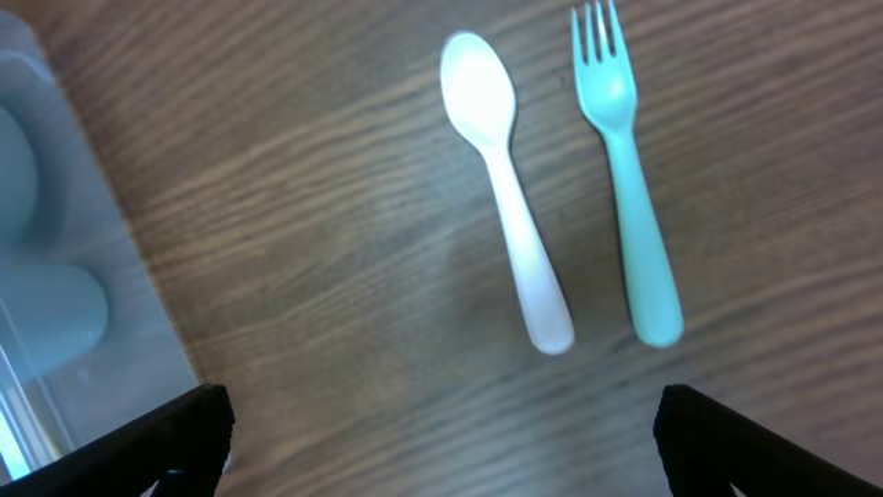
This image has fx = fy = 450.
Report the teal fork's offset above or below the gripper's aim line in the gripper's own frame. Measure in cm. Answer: up by 6.1
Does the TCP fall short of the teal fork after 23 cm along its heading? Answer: No
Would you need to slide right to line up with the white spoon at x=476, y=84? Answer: Yes
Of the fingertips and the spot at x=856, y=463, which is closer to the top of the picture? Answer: The fingertips
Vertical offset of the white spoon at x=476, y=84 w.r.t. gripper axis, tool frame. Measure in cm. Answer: up by 5.3
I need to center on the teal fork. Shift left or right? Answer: right
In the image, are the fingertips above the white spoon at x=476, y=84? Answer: No
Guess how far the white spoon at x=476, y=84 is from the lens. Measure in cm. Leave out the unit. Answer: 21.0
